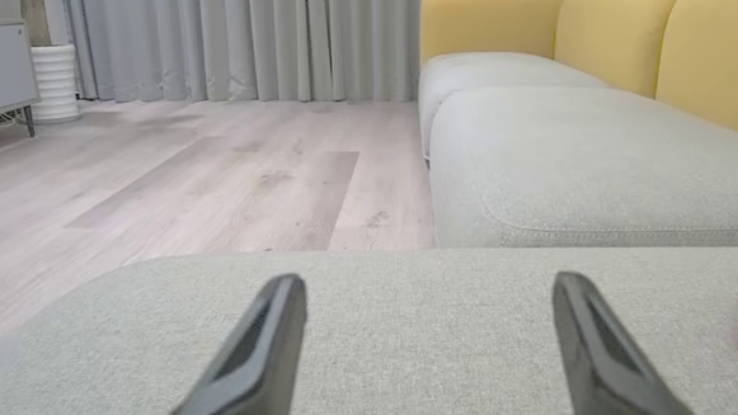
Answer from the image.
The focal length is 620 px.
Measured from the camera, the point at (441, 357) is 34.2 cm away.
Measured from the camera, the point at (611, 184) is 75.1 cm away.
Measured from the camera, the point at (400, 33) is 376.9 cm away.
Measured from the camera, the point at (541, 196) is 73.8 cm away.
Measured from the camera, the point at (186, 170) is 229.8 cm away.
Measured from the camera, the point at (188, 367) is 35.8 cm away.
